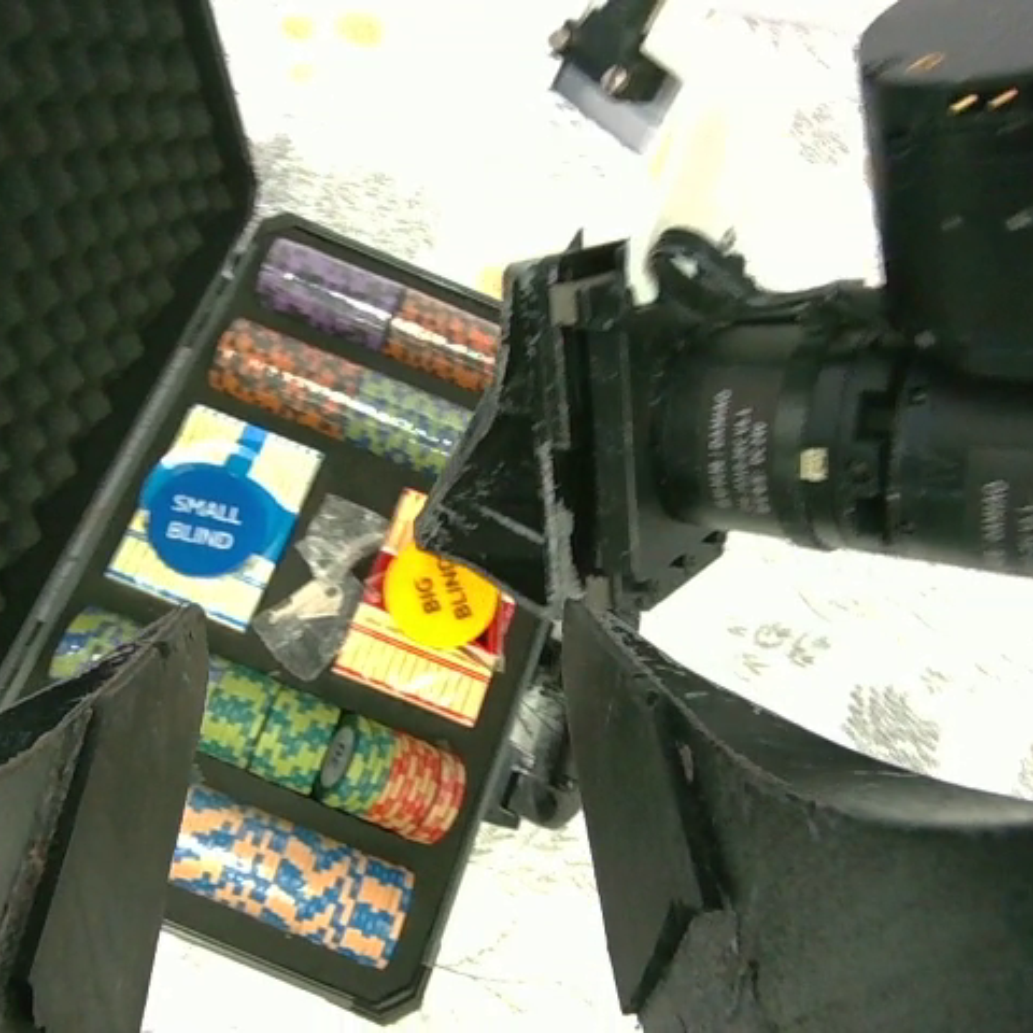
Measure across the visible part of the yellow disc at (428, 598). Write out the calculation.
Actual size ≈ 4.8 cm
Endpoints: (386, 577), (486, 627)
Size in the image = √((486 − 386)² + (627 − 577)²) = 112 px
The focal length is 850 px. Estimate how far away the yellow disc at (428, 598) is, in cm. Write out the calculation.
Distance = focal length × actual size / size in the image = 850 × 4.8 / 112 = 36.4 cm
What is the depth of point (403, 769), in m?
0.349
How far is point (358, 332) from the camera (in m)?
0.417
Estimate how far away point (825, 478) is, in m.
0.185
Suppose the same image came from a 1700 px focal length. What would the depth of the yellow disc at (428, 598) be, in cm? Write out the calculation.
Distance = focal length × actual size / size in the image = 1700 × 4.8 / 112 = 72.9 cm
